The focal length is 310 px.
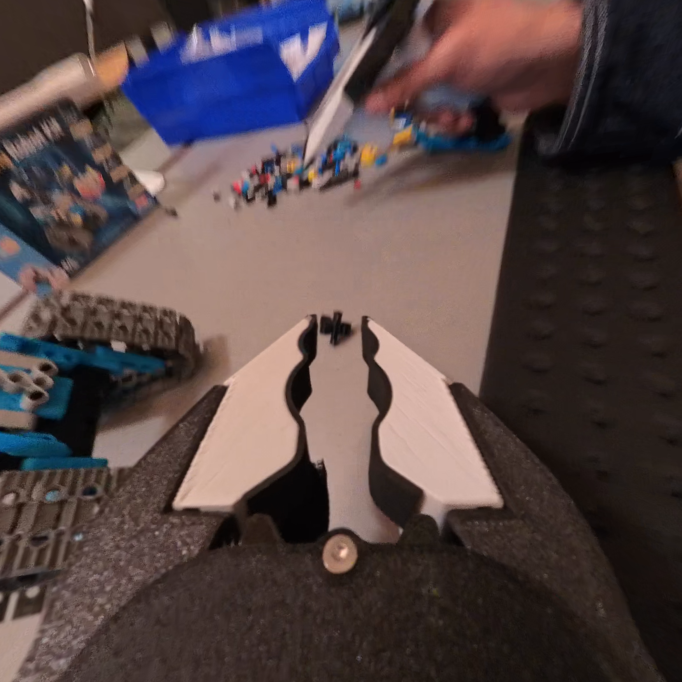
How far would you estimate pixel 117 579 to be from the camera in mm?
51

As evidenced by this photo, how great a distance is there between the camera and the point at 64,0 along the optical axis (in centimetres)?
35.0

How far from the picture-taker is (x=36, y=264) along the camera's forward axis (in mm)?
348

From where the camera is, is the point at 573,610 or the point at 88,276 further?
the point at 88,276

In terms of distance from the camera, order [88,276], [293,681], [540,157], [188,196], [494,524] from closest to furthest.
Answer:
[293,681] < [494,524] < [540,157] < [88,276] < [188,196]

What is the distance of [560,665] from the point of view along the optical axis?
39 mm

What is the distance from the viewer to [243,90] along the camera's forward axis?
17.83 inches

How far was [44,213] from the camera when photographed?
0.348 meters

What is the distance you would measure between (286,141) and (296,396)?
468 millimetres

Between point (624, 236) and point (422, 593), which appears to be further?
point (624, 236)

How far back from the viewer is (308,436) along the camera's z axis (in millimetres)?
187

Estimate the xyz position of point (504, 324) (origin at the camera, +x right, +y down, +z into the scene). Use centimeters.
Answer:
(9.5, -1.0, 18.1)

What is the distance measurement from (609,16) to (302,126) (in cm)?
37.2

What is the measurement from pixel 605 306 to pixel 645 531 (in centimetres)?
10.8

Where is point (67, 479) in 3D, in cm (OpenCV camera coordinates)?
(-11.7, 6.0, 13.4)

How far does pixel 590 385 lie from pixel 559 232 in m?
0.111

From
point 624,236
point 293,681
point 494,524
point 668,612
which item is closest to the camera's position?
point 293,681

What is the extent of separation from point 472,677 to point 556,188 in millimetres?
280

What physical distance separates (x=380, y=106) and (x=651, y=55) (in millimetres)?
165

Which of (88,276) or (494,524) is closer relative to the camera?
(494,524)

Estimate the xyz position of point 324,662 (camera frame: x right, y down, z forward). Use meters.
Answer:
(-0.002, 0.042, 0.039)

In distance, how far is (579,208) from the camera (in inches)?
8.31

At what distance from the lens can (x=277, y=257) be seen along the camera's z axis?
299mm
